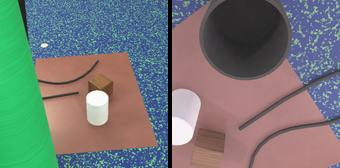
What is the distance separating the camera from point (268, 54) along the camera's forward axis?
10.02 inches

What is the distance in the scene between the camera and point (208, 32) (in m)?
0.241

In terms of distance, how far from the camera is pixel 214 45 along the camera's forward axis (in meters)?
0.248

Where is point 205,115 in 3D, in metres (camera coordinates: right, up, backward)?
(-0.077, -0.048, -0.368)

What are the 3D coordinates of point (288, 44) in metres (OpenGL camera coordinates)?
(0.028, 0.034, -0.215)

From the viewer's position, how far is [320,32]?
307 mm

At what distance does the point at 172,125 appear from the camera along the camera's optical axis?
292mm

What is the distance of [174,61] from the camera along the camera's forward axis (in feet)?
1.048

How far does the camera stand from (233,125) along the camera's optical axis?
37.9cm

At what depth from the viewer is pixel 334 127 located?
38.8cm

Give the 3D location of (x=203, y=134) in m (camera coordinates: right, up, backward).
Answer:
(-0.080, -0.076, -0.369)

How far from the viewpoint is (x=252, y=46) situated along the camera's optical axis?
0.291 meters
